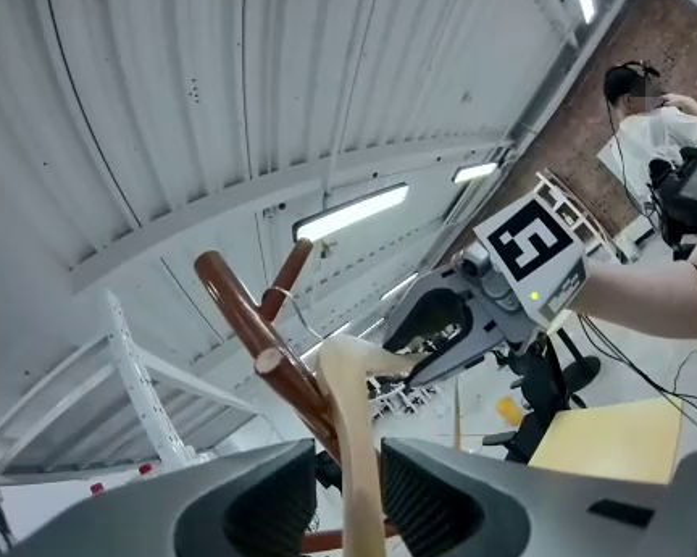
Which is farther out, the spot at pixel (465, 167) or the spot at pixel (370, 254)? the spot at pixel (370, 254)
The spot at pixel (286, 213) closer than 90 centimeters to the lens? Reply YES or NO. NO
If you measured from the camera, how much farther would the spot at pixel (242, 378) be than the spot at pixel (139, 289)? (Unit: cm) 271 centimeters
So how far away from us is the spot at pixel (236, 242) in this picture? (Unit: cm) 184 centimeters
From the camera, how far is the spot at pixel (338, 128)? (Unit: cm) 165 centimeters
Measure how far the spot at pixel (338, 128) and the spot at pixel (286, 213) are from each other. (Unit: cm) 76 centimeters
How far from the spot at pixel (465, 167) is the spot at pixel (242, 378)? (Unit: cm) 491 centimeters
